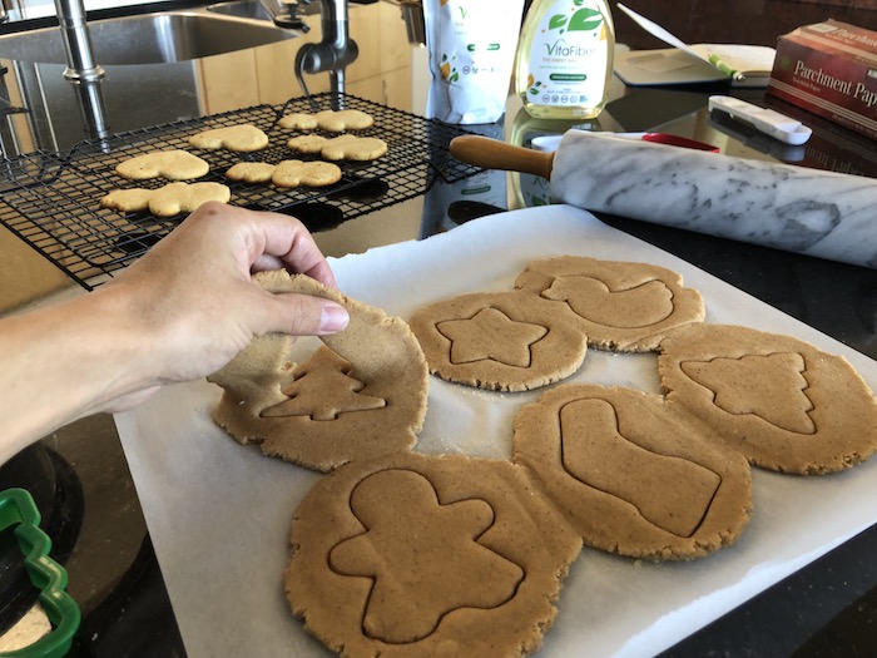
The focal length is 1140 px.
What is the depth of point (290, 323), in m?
0.579
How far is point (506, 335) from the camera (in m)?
0.765
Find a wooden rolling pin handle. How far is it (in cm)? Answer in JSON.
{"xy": [501, 156], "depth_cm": 93.8}
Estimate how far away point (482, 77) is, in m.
1.074
